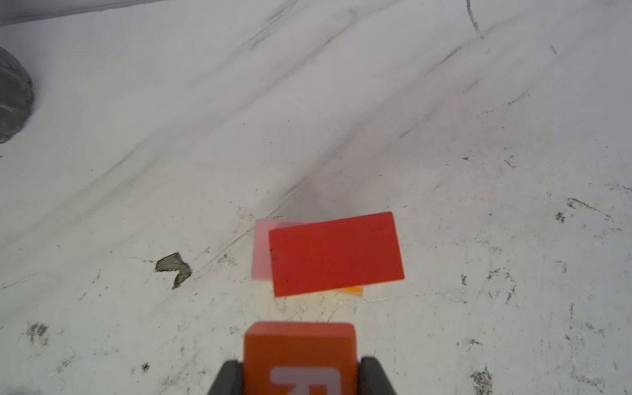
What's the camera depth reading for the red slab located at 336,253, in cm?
16.2 centimeters
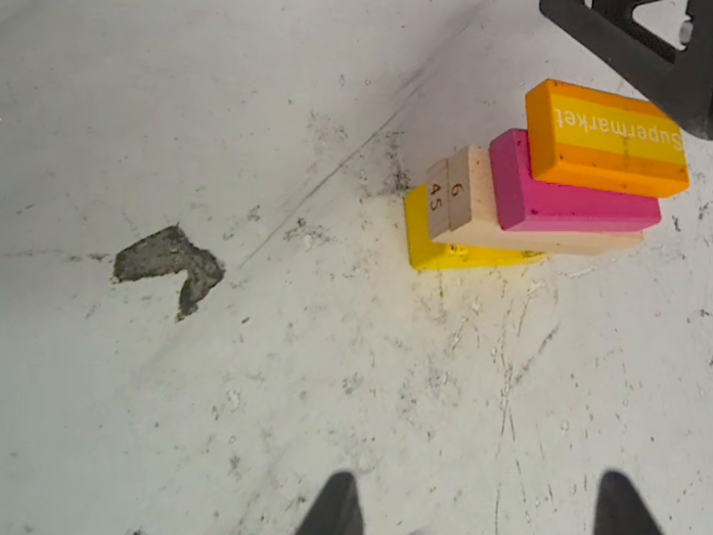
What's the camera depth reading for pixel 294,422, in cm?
24.7 centimeters
